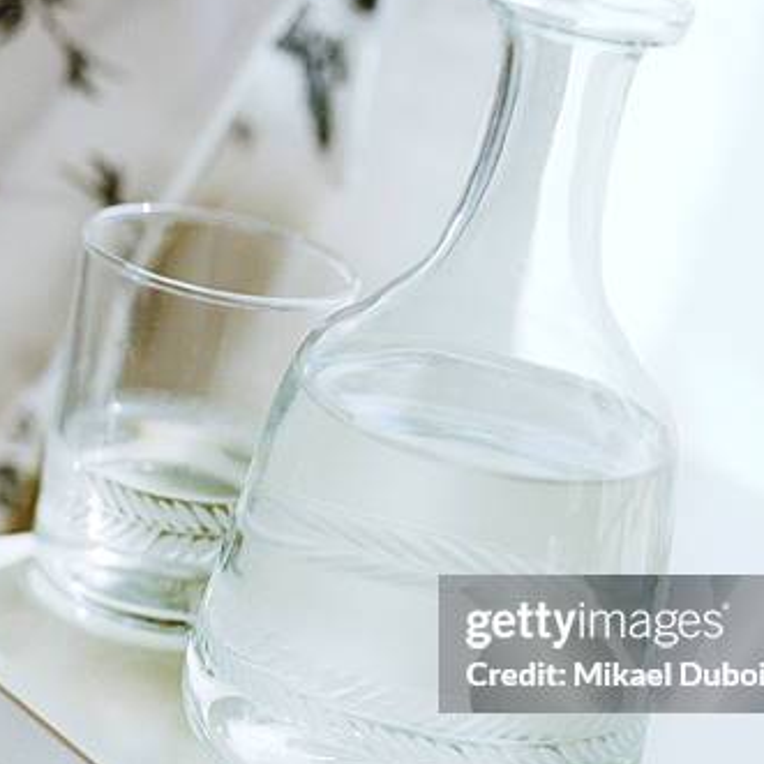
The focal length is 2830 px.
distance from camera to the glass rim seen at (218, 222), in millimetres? 784
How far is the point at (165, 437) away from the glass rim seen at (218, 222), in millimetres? 72
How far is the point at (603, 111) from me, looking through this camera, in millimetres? 672
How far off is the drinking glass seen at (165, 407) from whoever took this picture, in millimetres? 743
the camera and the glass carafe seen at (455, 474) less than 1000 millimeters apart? yep
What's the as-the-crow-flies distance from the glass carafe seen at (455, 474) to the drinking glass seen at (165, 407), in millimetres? 119
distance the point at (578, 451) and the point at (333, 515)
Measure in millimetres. 60
